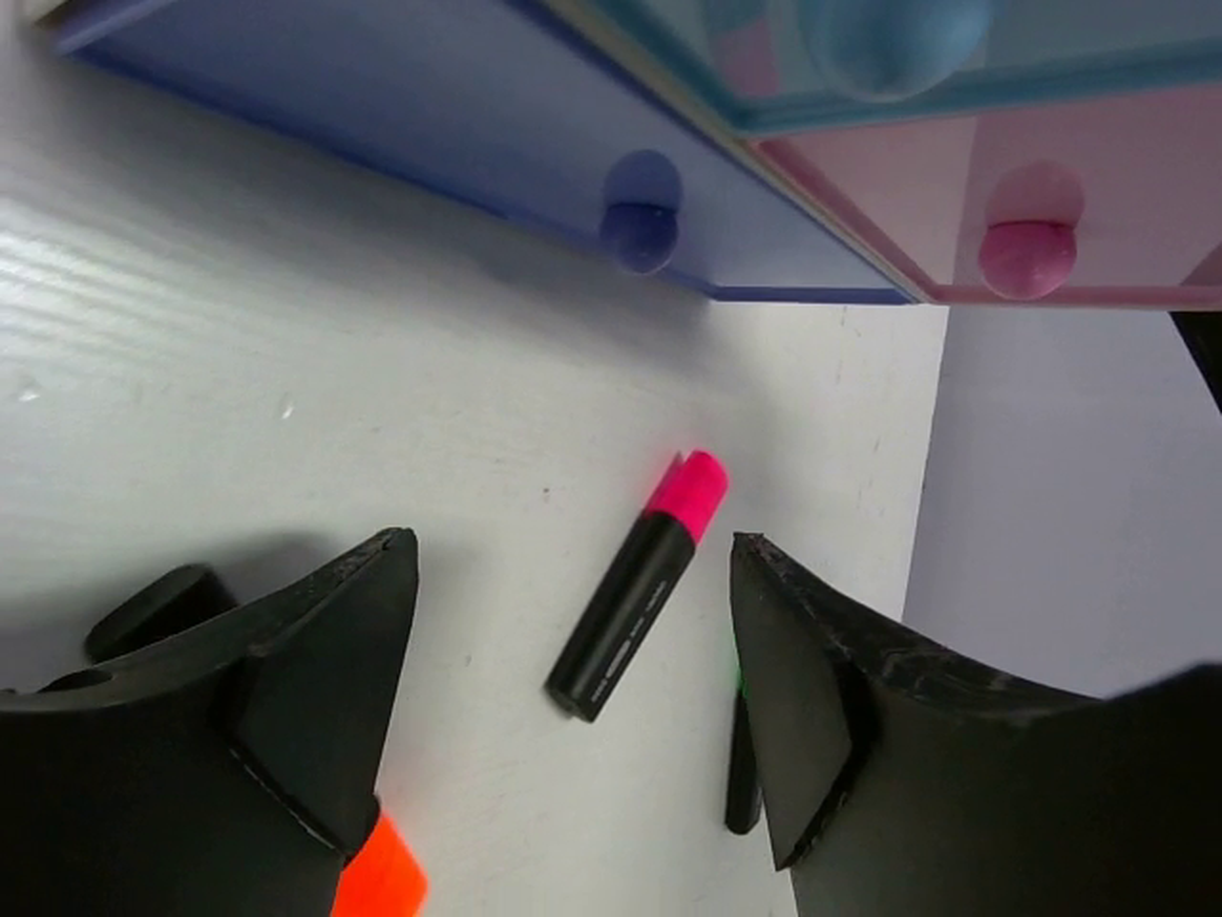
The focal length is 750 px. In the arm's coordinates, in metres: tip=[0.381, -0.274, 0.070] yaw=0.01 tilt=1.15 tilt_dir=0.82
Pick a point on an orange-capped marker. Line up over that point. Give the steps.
Orange-capped marker: pixel (384, 883)
Going straight down, the gripper lands at: (383, 516)
Offset right in the image ~ -0.016 m
Offset up in the image ~ -0.083 m
Image right, in the arm's axes = (cos(yaw), sin(yaw)) = (cos(0.01), sin(0.01)) = (1.000, 0.010)
Image up, in the arm's axes = (-sin(yaw), cos(yaw)) = (-0.010, 1.000)
Move = offset right * image right + offset up * image up = -0.016 * (1.000, 0.010) + (-0.083) * (-0.010, 1.000) = (-0.015, -0.083) m
Target = tip + move = (0.381, -0.274) + (-0.015, -0.083) = (0.366, -0.357) m
Distance to move = sqrt((-0.015)**2 + (-0.083)**2) = 0.084 m
Already lined up (within 0.02 m)? 0.084 >= 0.02, so no
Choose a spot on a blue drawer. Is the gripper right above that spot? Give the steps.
Blue drawer: pixel (472, 100)
Going straight down, the gripper lands at: (383, 516)
Offset right in the image ~ -0.020 m (measured parallel to the ground, though from here the point appears right of the landing spot)
Offset up in the image ~ 0.079 m
Image right, in the arm's axes = (cos(yaw), sin(yaw)) = (cos(0.01), sin(0.01)) = (1.000, 0.010)
Image up, in the arm's axes = (-sin(yaw), cos(yaw)) = (-0.010, 1.000)
Move = offset right * image right + offset up * image up = -0.020 * (1.000, 0.010) + 0.079 * (-0.010, 1.000) = (-0.021, 0.079) m
Target = tip + move = (0.381, -0.274) + (-0.021, 0.079) = (0.360, -0.195) m
Distance to move = sqrt((-0.021)**2 + 0.079**2) = 0.082 m
Lined up (within 0.02 m)? 0.082 >= 0.02, so no
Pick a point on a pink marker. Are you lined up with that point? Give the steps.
Pink marker: pixel (655, 554)
Going straight down, the gripper lands at: (383, 516)
Offset right in the image ~ 0.106 m
Offset up in the image ~ -0.032 m
Image right, in the arm's axes = (cos(yaw), sin(yaw)) = (cos(0.01), sin(0.01)) = (1.000, 0.010)
Image up, in the arm's axes = (-sin(yaw), cos(yaw)) = (-0.010, 1.000)
Move = offset right * image right + offset up * image up = 0.106 * (1.000, 0.010) + (-0.032) * (-0.010, 1.000) = (0.106, -0.031) m
Target = tip + move = (0.381, -0.274) + (0.106, -0.031) = (0.487, -0.305) m
Distance to move = sqrt(0.106**2 + (-0.031)**2) = 0.110 m
Lined up (within 0.02 m)? 0.110 >= 0.02, so no
